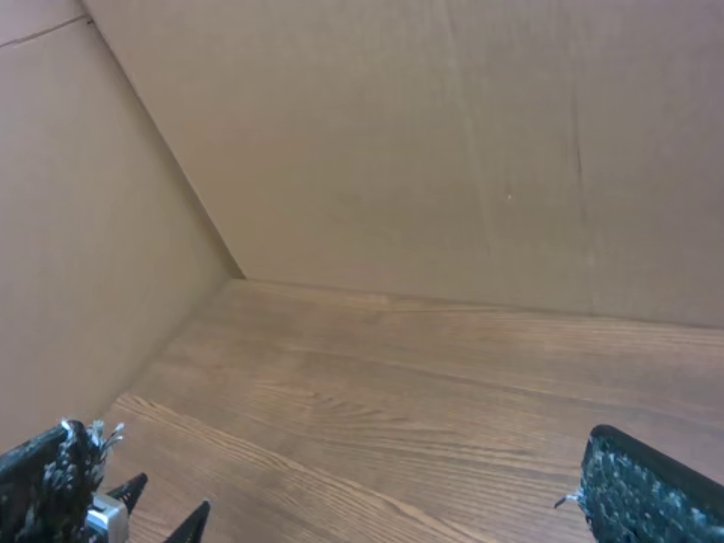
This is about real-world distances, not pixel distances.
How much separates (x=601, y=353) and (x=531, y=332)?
0.11 metres

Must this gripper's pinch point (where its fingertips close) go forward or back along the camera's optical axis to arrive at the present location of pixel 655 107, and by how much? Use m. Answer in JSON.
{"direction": "forward", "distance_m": 0.453}

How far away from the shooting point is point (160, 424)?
935 millimetres

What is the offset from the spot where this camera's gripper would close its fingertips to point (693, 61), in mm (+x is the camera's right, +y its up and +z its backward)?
(340, 249, -408)

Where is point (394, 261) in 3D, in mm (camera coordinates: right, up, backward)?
(61, 19, -933)

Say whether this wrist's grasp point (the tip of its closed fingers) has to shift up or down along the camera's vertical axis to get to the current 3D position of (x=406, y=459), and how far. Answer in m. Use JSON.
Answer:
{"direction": "down", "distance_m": 0.232}

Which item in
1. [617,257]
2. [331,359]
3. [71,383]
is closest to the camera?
[617,257]

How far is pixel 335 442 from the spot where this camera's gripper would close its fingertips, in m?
0.70

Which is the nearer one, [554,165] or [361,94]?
[554,165]

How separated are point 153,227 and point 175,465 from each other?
54.0 cm

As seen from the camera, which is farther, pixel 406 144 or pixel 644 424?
pixel 406 144

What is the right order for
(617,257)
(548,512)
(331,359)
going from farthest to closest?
(331,359) > (617,257) > (548,512)

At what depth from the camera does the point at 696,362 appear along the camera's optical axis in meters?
0.66

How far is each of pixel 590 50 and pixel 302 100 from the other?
43.0cm

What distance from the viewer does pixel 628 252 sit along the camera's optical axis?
68.0 centimetres

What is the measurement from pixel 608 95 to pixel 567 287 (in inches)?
12.12

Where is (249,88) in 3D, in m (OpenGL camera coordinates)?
(-0.193, 0.315, -0.831)

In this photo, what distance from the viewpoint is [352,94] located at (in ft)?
2.41

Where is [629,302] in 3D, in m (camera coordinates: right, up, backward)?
(0.395, -0.046, -0.731)

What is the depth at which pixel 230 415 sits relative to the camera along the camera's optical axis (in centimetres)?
89.0

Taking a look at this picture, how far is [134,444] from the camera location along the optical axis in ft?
3.02

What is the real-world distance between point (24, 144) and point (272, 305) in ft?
1.90

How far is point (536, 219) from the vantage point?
718 millimetres

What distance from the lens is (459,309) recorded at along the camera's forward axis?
35.15 inches

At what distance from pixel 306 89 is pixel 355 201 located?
21.0 centimetres

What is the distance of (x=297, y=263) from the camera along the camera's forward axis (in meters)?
1.10

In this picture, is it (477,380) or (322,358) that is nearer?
(477,380)
